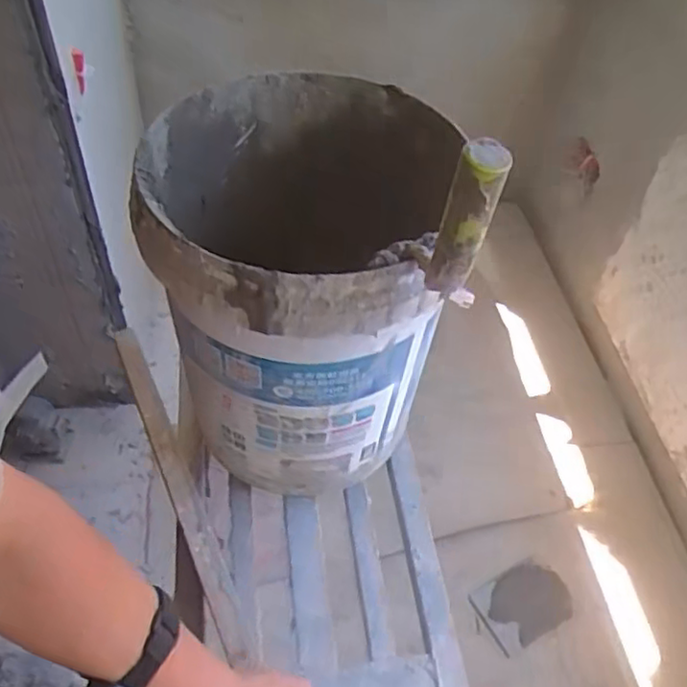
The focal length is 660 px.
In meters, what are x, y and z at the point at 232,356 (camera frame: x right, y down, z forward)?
(-0.096, 0.011, 0.576)

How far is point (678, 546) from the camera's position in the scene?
1394mm

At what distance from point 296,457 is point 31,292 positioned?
81.1 centimetres

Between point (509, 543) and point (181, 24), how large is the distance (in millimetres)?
1274

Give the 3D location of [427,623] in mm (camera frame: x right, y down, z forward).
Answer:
(86, 288, 683)

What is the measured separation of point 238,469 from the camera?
2.463 feet

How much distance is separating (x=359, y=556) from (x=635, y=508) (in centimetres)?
96.4

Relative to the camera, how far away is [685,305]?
140.7 centimetres

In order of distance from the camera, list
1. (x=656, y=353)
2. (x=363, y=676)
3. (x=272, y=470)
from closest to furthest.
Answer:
(x=363, y=676), (x=272, y=470), (x=656, y=353)

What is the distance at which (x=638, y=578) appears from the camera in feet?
4.454

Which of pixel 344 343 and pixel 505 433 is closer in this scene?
pixel 344 343

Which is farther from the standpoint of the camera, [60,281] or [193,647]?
[60,281]

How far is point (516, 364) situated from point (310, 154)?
1.076 meters

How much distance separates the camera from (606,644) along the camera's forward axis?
1268 mm

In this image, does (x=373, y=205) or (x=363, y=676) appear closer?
(x=363, y=676)

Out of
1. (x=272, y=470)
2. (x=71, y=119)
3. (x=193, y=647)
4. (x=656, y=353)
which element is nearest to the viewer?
(x=193, y=647)

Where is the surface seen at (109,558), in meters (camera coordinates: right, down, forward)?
(-0.156, 0.144, 0.443)

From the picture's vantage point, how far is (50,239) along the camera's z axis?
1.168 meters

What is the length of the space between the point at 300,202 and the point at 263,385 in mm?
271

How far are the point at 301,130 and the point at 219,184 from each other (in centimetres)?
10.4

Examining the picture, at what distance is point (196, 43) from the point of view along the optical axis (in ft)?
4.469

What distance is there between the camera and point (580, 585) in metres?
1.348

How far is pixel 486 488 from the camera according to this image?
147.9 centimetres
